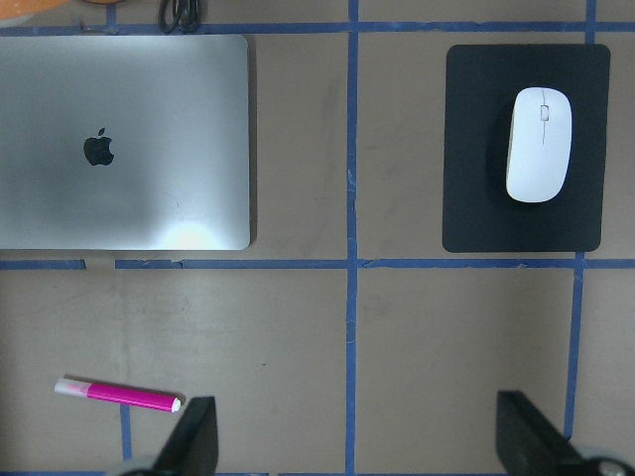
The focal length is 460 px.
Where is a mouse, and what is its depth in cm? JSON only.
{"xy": [538, 145], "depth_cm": 43.9}
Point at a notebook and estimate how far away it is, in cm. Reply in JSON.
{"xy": [124, 139], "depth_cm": 46.1}
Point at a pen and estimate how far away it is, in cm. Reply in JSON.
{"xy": [118, 393], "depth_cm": 49.0}
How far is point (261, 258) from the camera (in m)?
0.479
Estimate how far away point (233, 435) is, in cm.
50.1
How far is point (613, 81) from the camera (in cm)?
45.5
